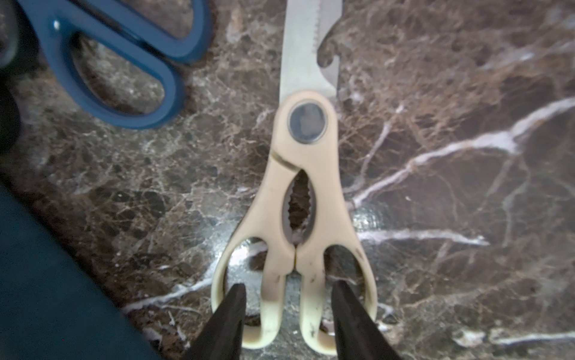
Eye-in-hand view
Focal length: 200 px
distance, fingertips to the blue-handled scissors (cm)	14.0
